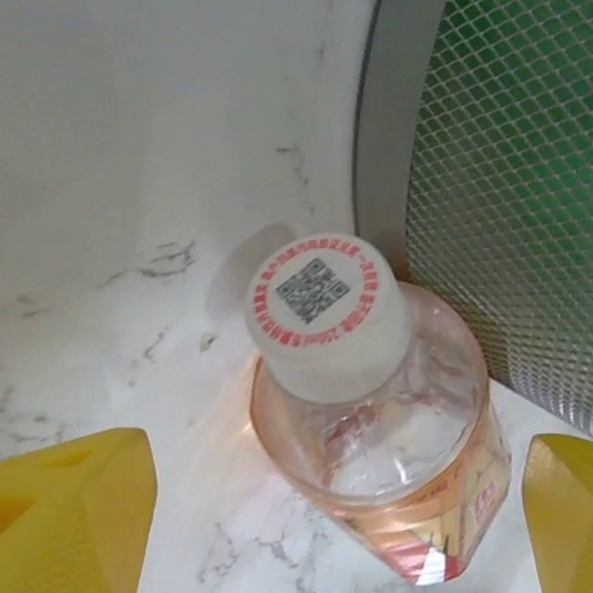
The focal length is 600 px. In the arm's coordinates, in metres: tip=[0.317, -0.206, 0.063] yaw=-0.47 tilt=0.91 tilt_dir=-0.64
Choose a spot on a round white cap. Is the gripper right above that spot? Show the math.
Round white cap: pixel (327, 311)
Where the gripper would land: (140, 322)
Gap right in the picture ≈ 0.017 m
Gap up in the picture ≈ 0.010 m
Picture right, in the arm's axes = (cos(yaw), sin(yaw)) = (cos(-0.47), sin(-0.47)) = (0.892, -0.453)
Picture up, in the arm's axes = (-sin(yaw), cos(yaw)) = (0.453, 0.892)
Move = gap right × picture right + gap up × picture up = 0.017 × (0.892, -0.453) + 0.010 × (0.453, 0.892) = (0.020, 0.001) m
New position = tip + move = (0.317, -0.206) + (0.020, 0.001) = (0.337, -0.205) m
Distance to move = √(0.020² + 0.001²) = 0.02002 m
Lined up (within 0.02 m)? 0.02002 ≥ 0.02, so no
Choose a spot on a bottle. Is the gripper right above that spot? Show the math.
Bottle: pixel (371, 408)
Where the gripper would land: (140, 322)
Gap right in the picture ≈ 0.022 m
Gap up in the picture ≈ -0.015 m
Picture right, in the arm's axes = (cos(yaw), sin(yaw)) = (cos(-0.47), sin(-0.47)) = (0.892, -0.453)
Picture up, in the arm's axes = (-sin(yaw), cos(yaw)) = (0.453, 0.892)
Move = gap right × picture right + gap up × picture up = 0.022 × (0.892, -0.453) + (-0.015) × (0.453, 0.892) = (0.013, -0.023) m
New position = tip + move = (0.317, -0.206) + (0.013, -0.023) = (0.330, -0.229) m
Distance to move = √(0.013² + (-0.023)²) = 0.026 m
Lined up (within 0.02 m)? 0.026 ≥ 0.02, so no
